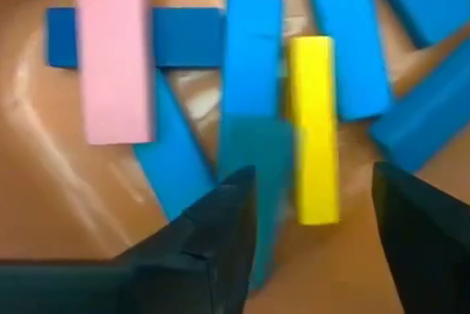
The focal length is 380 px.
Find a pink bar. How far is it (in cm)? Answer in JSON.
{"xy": [113, 9], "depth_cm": 13.7}
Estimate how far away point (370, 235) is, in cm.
17.7
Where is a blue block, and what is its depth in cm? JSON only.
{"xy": [432, 113], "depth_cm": 15.2}
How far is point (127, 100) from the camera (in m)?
0.14
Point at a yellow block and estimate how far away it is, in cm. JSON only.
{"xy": [311, 49], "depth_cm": 14.6}
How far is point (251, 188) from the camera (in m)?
0.09
